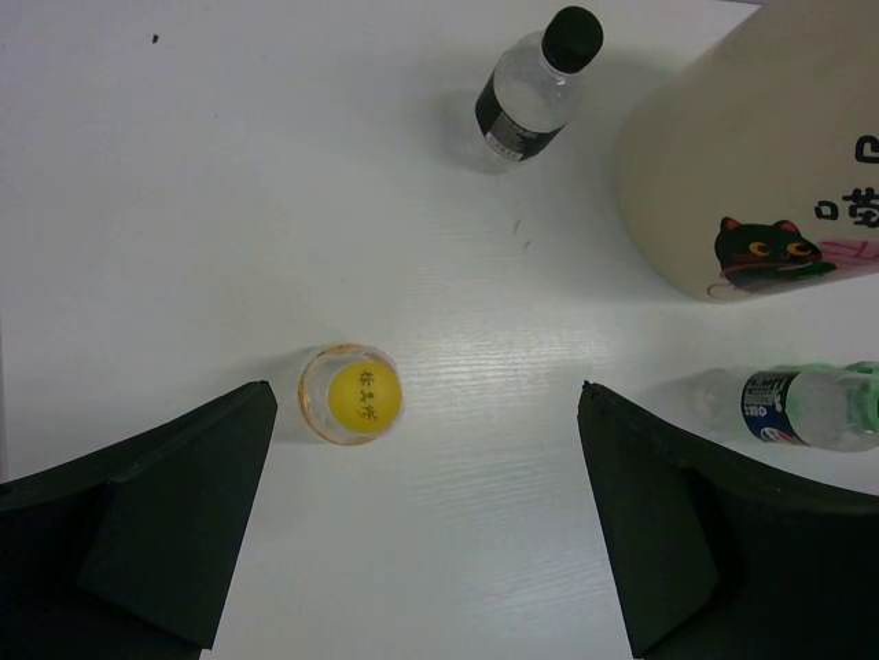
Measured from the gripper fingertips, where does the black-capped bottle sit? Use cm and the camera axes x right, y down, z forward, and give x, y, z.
(6.1, -16.5, 18.4)
